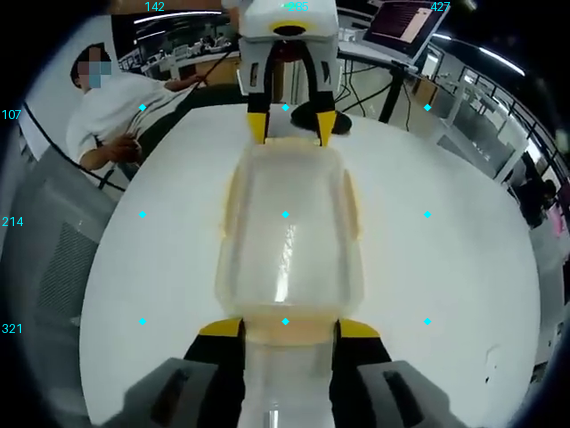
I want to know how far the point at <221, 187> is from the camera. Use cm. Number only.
20.9

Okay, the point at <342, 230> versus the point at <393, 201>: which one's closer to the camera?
point at <342, 230>

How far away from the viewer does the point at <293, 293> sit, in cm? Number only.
13.6

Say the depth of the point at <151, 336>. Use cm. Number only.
12.3

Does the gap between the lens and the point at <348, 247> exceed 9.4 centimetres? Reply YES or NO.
YES

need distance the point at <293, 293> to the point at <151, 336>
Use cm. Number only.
14.7

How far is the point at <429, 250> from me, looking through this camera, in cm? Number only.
17.5

